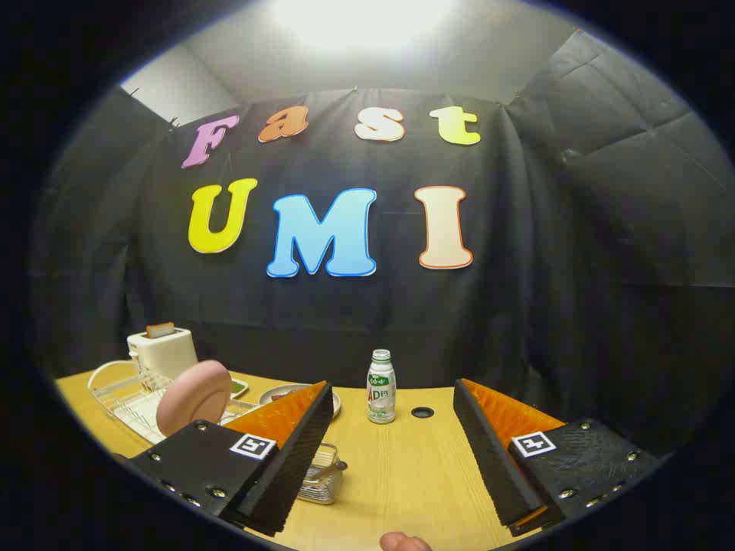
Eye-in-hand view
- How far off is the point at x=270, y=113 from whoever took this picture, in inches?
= 30.1
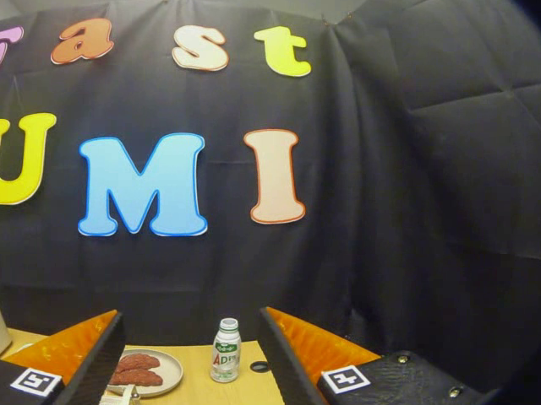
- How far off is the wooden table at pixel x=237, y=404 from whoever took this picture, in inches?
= 15.3
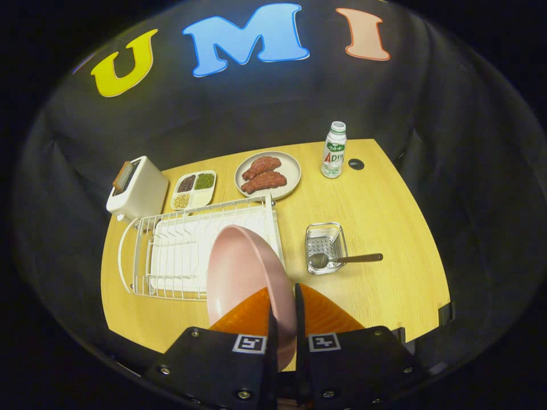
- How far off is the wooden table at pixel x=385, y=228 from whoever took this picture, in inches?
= 15.6
